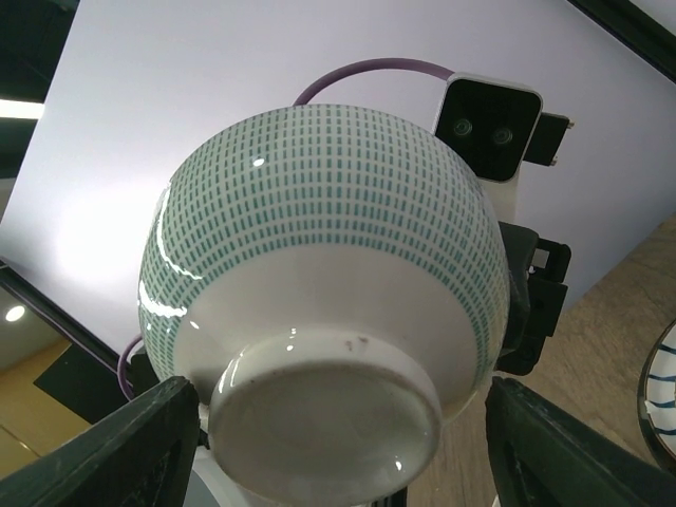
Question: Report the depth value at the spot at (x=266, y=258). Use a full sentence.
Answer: The range from the camera to the spot at (x=266, y=258) is 81mm.

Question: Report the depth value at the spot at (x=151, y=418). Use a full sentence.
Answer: The range from the camera to the spot at (x=151, y=418) is 72mm.

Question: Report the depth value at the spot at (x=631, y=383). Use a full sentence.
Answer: The range from the camera to the spot at (x=631, y=383) is 407mm.

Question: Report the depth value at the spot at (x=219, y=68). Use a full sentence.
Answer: The range from the camera to the spot at (x=219, y=68) is 674mm.

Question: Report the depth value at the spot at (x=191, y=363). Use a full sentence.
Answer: The range from the camera to the spot at (x=191, y=363) is 91mm.

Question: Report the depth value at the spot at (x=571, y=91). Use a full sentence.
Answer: The range from the camera to the spot at (x=571, y=91) is 578mm.

